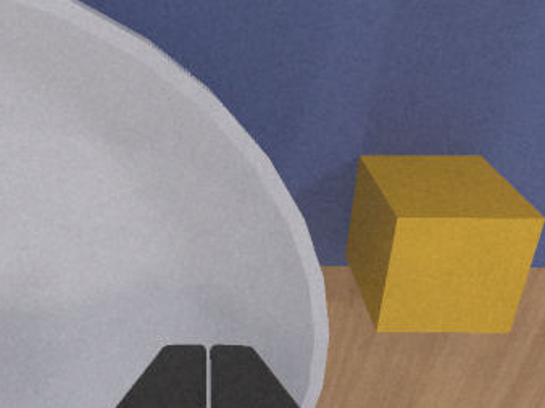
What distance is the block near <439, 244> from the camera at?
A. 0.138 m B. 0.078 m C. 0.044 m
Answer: A. 0.138 m
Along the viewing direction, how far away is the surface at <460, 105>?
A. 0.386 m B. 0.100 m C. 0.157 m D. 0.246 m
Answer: C. 0.157 m
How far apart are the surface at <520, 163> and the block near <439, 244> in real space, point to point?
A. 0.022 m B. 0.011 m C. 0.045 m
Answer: C. 0.045 m
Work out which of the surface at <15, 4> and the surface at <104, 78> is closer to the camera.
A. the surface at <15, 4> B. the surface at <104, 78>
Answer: A. the surface at <15, 4>
